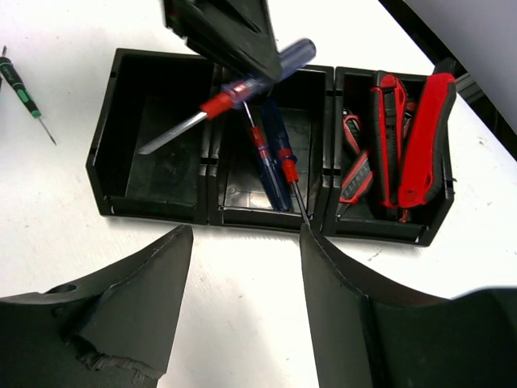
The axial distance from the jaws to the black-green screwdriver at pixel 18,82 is 293mm.
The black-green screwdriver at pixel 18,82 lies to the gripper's left.
